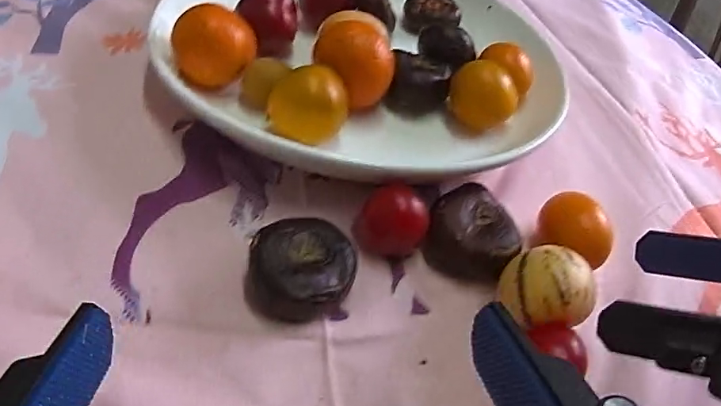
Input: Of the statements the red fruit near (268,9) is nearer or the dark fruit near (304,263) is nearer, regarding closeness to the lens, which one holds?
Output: the dark fruit is nearer
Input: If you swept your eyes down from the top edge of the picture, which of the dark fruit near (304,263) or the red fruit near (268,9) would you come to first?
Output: the red fruit
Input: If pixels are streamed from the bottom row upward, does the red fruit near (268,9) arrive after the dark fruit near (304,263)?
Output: yes
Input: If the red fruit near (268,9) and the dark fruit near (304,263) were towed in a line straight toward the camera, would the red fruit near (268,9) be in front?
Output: no
